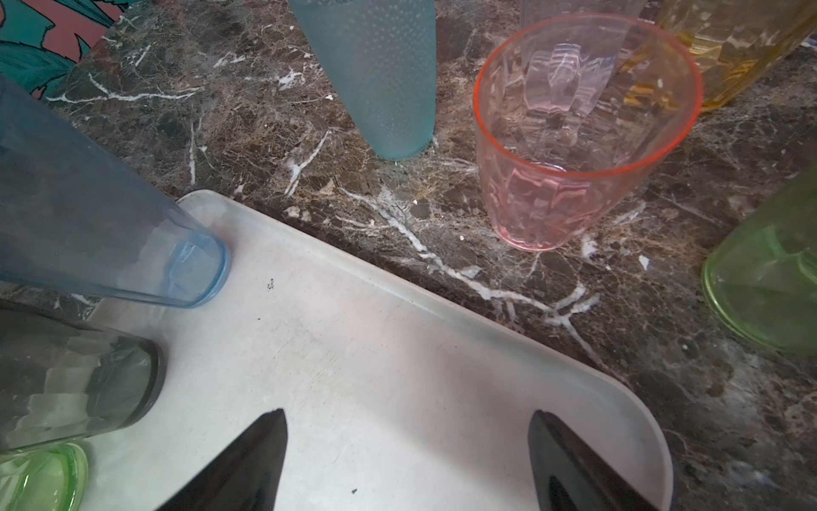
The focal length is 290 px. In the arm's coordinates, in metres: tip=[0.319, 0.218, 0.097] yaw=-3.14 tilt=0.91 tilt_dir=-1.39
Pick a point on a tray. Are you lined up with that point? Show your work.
Tray: pixel (409, 389)
Going straight down, the gripper lands at: (432, 417)
Gap right in the image ≈ -0.013 m
Gap up in the image ≈ 0.014 m
Image right, in the arm's axes = (cos(yaw), sin(yaw)) = (cos(-3.14), sin(-3.14)) = (-1.000, -0.002)
Image up, in the arm's axes = (-sin(yaw), cos(yaw)) = (0.002, -1.000)
Move = gap right * image right + gap up * image up = -0.013 * (-1.000, -0.002) + 0.014 * (0.002, -1.000) = (0.013, -0.014) m
Target = tip + move = (0.319, 0.218) + (0.013, -0.014) = (0.332, 0.204) m
Distance to move = sqrt(0.013^2 + (-0.014)^2) = 0.019 m
Lined up (within 0.02 m)? 0.019 < 0.02, so yes
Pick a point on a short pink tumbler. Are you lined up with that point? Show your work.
Short pink tumbler: pixel (588, 91)
Going straight down, the gripper lands at: (432, 417)
Gap right in the image ≈ 0.096 m
Gap up in the image ≈ 0.144 m
Image right, in the arm's axes = (cos(yaw), sin(yaw)) = (cos(-3.14), sin(-3.14)) = (-1.000, -0.002)
Image up, in the arm's axes = (-sin(yaw), cos(yaw)) = (0.002, -1.000)
Move = gap right * image right + gap up * image up = 0.096 * (-1.000, -0.002) + 0.144 * (0.002, -1.000) = (-0.096, -0.144) m
Target = tip + move = (0.319, 0.218) + (-0.096, -0.144) = (0.223, 0.074) m
Distance to move = sqrt((-0.096)^2 + (-0.144)^2) = 0.173 m
Lined up (within 0.02 m)? 0.173 >= 0.02, so no
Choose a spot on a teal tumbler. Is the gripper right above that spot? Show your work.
Teal tumbler: pixel (372, 39)
Going straight down, the gripper lands at: (432, 417)
Gap right in the image ≈ -0.011 m
Gap up in the image ≈ 0.165 m
Image right, in the arm's axes = (cos(yaw), sin(yaw)) = (cos(-3.14), sin(-3.14)) = (-1.000, -0.002)
Image up, in the arm's axes = (-sin(yaw), cos(yaw)) = (0.002, -1.000)
Move = gap right * image right + gap up * image up = -0.011 * (-1.000, -0.002) + 0.165 * (0.002, -1.000) = (0.011, -0.165) m
Target = tip + move = (0.319, 0.218) + (0.011, -0.165) = (0.330, 0.053) m
Distance to move = sqrt(0.011^2 + (-0.165)^2) = 0.165 m
Lined up (within 0.02 m)? 0.165 >= 0.02, so no
